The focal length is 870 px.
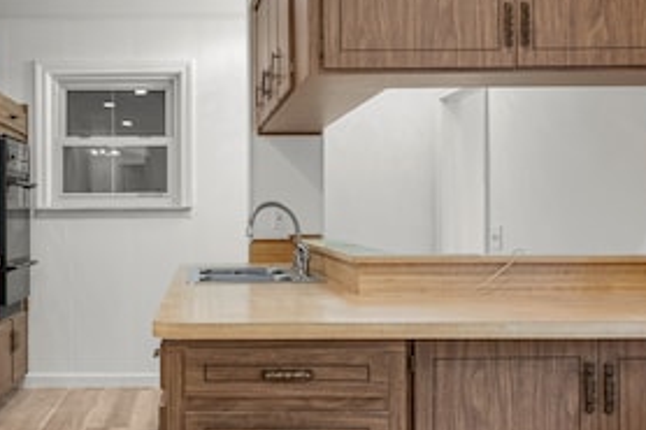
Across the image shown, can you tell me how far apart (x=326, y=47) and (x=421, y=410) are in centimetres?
110

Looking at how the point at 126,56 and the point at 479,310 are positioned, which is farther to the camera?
the point at 126,56

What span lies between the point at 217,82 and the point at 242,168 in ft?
1.95

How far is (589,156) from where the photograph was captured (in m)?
3.04

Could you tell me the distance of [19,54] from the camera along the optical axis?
217 inches

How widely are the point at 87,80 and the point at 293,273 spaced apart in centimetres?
264

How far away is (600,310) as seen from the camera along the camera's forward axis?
2492 millimetres

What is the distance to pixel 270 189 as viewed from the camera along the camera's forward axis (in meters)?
4.54

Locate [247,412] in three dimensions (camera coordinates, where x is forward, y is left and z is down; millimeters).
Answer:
(2137, 190, 488)

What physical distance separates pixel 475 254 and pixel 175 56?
10.8ft

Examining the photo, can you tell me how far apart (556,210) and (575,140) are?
247 millimetres

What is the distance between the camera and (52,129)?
5.54 meters

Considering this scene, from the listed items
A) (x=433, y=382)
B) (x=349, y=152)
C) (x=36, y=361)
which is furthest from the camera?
(x=36, y=361)

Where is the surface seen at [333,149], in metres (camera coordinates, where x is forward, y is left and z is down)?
(3.88, -0.04, -0.29)

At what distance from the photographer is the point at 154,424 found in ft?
15.2

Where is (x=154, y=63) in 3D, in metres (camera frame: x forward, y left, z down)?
(5.61, 1.11, -0.99)

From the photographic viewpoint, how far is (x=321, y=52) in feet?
8.68

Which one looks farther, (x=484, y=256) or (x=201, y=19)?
(x=201, y=19)

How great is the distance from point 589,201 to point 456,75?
654 millimetres

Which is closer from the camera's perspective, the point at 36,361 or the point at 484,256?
the point at 484,256

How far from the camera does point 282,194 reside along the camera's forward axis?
14.9 feet

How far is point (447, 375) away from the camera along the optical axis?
2266 millimetres

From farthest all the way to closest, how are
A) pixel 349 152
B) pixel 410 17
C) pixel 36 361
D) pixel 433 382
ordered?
pixel 36 361
pixel 349 152
pixel 410 17
pixel 433 382
